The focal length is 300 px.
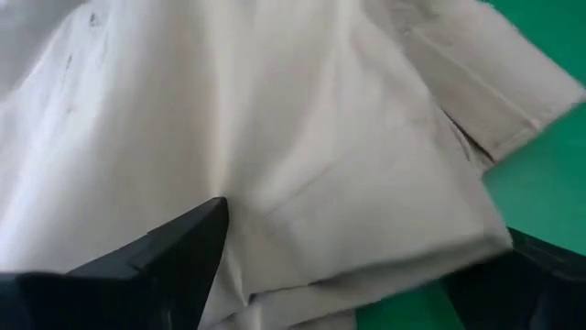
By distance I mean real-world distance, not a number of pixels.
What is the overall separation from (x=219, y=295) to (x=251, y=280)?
0.048 ft

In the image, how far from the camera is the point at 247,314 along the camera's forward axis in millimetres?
105

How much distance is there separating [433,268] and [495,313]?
17 millimetres

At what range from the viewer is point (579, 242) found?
10.2cm

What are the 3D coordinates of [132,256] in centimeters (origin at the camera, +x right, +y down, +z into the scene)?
(-3.5, 1.9, 6.4)

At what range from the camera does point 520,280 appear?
2.53 inches

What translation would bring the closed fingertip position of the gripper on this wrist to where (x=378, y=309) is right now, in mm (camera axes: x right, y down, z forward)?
(22, 36, 3)

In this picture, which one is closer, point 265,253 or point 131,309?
point 131,309

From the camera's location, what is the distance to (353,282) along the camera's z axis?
0.10 m

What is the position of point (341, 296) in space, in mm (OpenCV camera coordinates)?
(16, 44, 99)

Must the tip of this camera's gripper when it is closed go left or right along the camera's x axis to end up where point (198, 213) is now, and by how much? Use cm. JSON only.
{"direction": "left", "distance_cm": 3.9}

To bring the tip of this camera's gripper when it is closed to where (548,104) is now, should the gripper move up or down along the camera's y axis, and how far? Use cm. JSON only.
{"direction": "up", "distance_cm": 4.2}

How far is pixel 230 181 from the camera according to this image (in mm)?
110

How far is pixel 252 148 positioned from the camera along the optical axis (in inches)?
4.29

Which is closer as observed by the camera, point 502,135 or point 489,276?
point 489,276

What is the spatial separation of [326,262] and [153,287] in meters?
0.05

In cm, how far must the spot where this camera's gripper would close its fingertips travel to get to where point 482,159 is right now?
6.7

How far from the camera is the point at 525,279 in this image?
0.06 metres

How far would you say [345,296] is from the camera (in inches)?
3.90

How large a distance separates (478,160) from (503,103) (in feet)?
0.08

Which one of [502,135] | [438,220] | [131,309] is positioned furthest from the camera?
[502,135]

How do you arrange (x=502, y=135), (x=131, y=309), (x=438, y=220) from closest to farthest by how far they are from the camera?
(x=131, y=309) < (x=438, y=220) < (x=502, y=135)

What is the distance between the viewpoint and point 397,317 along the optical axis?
0.11m

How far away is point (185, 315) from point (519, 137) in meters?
0.13

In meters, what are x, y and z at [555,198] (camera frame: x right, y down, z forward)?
(0.097, 0.012, 0.108)

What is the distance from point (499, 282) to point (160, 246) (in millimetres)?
80

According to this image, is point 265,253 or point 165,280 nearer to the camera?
point 165,280
